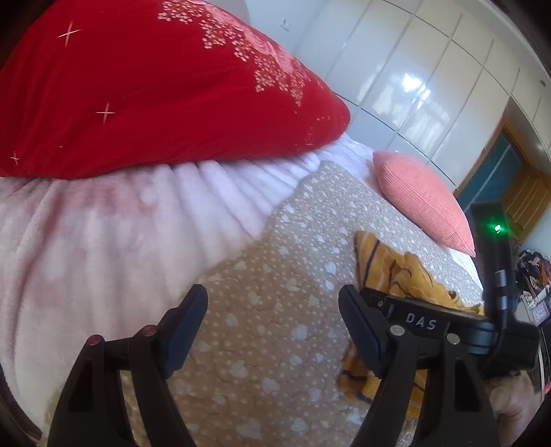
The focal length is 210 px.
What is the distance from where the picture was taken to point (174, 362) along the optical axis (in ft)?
0.21

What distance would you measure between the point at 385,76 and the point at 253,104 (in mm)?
2033

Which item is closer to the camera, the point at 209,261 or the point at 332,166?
the point at 209,261

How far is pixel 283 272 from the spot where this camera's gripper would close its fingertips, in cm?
7.6

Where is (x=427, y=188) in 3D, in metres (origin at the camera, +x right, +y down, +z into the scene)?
(0.417, -0.114, 0.453)

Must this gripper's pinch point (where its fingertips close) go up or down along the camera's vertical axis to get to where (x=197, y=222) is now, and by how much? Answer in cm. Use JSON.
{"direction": "up", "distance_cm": 4.3}

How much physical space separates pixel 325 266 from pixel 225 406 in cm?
18.4

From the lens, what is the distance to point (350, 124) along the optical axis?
1.77m

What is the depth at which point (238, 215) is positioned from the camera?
240mm

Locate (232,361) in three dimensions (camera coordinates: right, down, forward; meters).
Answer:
(-0.028, 0.092, 0.126)

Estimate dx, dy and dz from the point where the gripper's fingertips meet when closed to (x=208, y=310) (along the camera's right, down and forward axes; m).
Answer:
(-0.049, 0.025, 0.016)

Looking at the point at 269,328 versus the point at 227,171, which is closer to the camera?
the point at 269,328

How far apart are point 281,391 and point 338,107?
0.65 meters

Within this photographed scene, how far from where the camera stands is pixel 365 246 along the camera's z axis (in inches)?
10.82

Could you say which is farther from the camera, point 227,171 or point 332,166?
point 332,166

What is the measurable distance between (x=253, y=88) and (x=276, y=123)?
74 millimetres

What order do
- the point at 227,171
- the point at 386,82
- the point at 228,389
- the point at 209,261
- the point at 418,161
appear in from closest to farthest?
the point at 228,389, the point at 209,261, the point at 227,171, the point at 418,161, the point at 386,82

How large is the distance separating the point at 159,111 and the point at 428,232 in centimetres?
68.8

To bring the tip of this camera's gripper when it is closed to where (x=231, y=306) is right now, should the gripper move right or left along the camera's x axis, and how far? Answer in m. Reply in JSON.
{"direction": "left", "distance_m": 0.033}

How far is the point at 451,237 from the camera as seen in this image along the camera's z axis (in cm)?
45.7

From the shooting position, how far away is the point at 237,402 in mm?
104

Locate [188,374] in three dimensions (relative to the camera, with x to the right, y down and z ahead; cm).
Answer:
(-5.5, 9.3, 10.6)

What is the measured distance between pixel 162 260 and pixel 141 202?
82 mm

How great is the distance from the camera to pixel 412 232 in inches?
17.01

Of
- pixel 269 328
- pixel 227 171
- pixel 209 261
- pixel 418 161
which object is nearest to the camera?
pixel 269 328

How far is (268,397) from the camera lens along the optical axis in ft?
0.38

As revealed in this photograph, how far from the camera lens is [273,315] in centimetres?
16.8
